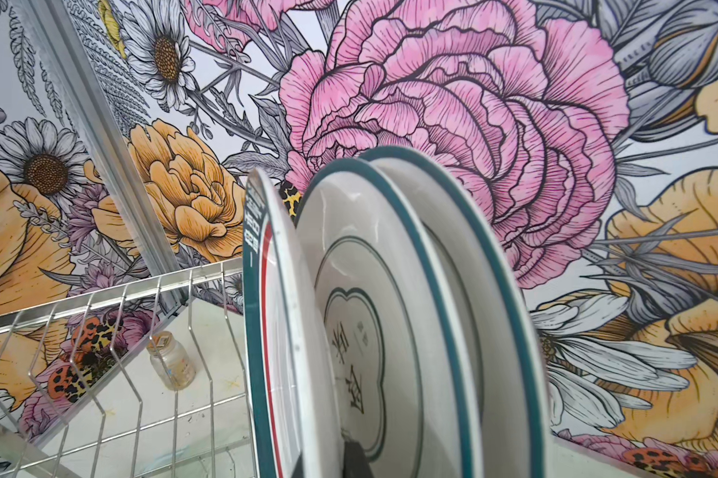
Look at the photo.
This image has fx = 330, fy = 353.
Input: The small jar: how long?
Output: The true length of the small jar, not its pixel size, is 3.9 inches.
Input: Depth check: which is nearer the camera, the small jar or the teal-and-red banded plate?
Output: Looking at the small jar and the teal-and-red banded plate, what sits nearer the lens is the teal-and-red banded plate.
